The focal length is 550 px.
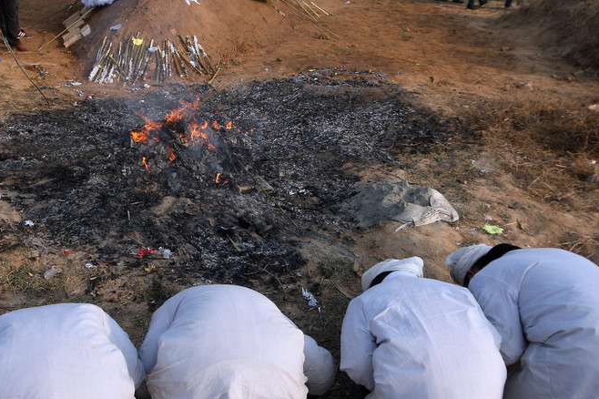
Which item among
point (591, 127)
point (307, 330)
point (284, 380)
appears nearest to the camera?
point (284, 380)

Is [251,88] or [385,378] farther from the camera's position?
[251,88]

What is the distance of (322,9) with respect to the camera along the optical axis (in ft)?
34.8

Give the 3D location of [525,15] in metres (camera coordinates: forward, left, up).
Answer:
(10.07, -4.01, 3.27)

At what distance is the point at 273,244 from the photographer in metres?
3.79

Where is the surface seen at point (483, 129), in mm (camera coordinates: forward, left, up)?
(5681, -1853, 704)

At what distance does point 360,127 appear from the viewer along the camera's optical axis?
5.90 m

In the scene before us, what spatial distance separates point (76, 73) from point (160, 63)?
111 centimetres

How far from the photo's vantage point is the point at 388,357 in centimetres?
215

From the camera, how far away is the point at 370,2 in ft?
40.2

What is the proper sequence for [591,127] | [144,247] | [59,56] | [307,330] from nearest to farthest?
[307,330] → [144,247] → [591,127] → [59,56]

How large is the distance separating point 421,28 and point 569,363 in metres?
9.04

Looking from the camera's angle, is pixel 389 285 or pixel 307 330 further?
pixel 307 330

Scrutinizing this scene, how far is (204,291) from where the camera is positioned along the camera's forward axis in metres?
2.32

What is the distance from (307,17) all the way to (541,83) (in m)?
4.15

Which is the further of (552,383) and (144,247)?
(144,247)

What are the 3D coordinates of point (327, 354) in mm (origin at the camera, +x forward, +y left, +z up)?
(2544, -123, -714)

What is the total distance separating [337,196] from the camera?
4543mm

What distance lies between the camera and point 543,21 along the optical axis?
9.59 m

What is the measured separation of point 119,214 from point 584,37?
7.55 metres

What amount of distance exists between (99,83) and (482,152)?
186 inches

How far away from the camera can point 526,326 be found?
2359 millimetres

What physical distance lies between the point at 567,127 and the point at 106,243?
4.40 meters
